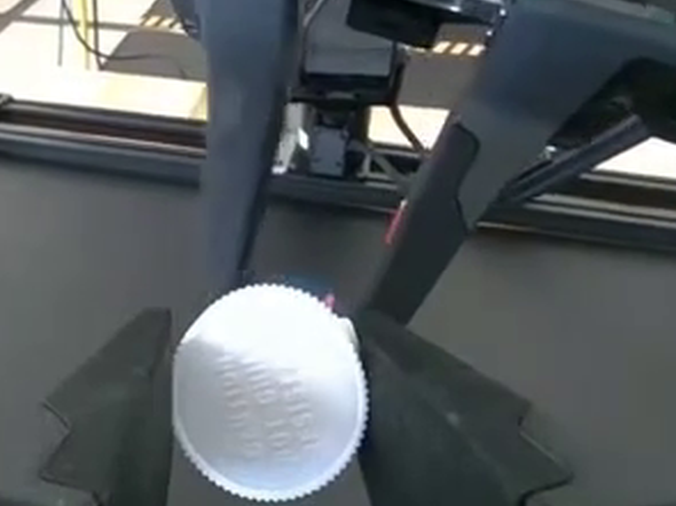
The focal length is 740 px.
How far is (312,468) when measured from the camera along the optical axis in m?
0.096

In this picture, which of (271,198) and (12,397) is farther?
(271,198)

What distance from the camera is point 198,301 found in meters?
0.514

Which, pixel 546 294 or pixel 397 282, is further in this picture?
pixel 546 294

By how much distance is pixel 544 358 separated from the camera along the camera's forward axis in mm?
513

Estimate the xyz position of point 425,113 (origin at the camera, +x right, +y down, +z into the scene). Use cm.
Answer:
(7.8, -13.1, 71.6)

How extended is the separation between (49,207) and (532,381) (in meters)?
0.382

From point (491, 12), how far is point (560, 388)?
0.383m

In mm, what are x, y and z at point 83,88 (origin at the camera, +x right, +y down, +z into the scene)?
(-258, -168, 717)

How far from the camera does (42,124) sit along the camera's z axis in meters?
0.662

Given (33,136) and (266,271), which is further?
(33,136)

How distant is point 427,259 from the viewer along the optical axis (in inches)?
5.46

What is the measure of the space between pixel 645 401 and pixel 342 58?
29.3 cm

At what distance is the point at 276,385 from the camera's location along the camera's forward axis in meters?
0.095

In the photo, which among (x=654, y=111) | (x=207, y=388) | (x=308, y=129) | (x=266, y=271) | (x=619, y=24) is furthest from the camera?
(x=308, y=129)

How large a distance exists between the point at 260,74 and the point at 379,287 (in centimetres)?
4.5

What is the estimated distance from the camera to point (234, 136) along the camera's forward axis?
0.136m

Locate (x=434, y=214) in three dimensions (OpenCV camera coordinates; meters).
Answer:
(0.016, -0.007, 0.138)

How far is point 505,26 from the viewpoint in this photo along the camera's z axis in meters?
0.127

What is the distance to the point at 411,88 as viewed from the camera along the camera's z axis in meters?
0.675

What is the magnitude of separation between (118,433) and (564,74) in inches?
3.84

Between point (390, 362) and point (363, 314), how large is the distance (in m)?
0.017

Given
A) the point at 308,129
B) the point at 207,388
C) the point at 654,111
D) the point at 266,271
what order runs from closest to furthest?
the point at 207,388, the point at 654,111, the point at 266,271, the point at 308,129
